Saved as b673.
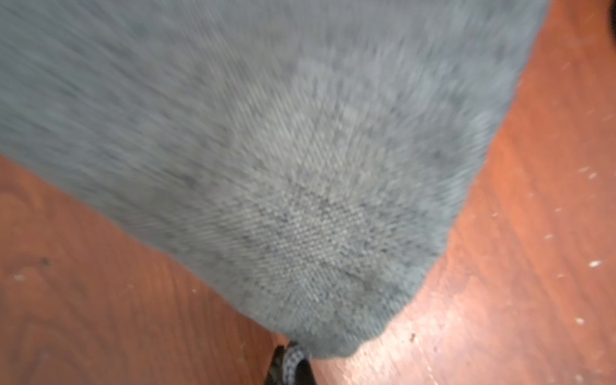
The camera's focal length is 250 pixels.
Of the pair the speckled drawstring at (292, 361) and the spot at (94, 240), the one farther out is the spot at (94, 240).
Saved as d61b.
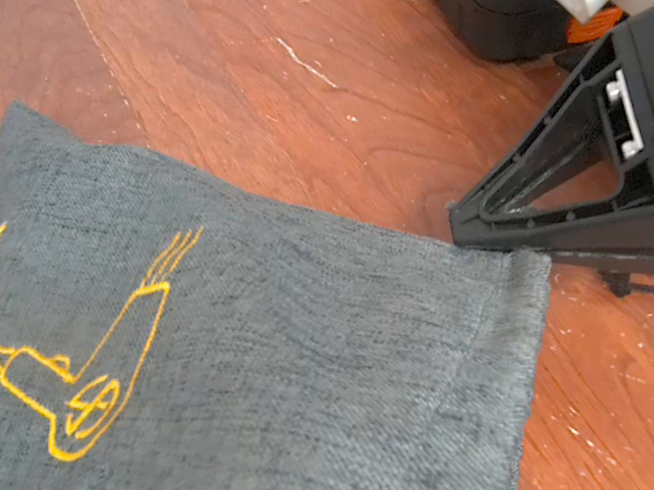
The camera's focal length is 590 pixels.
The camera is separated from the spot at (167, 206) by 11.1 in.
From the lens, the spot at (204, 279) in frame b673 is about 4.2 in away.
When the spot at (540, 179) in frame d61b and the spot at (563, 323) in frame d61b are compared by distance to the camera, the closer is the spot at (540, 179) in frame d61b.
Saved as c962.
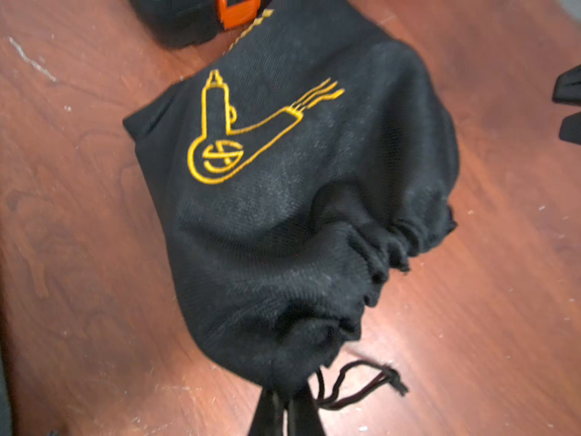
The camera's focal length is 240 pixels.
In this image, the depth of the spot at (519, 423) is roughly 7.3 in.
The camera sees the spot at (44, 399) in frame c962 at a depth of 5.9 in.
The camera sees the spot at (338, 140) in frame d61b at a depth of 13.3 in.
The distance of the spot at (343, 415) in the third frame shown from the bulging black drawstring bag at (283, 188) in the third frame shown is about 6.1 in.
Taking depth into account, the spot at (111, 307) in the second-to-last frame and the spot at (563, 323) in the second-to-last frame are 7.6 in apart.
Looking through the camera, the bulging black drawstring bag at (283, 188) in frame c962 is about 5.9 in away.
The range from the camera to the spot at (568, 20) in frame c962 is 11.4 in.
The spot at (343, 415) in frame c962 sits 6.7 in from the camera.
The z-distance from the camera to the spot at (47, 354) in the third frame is 6.1 in.
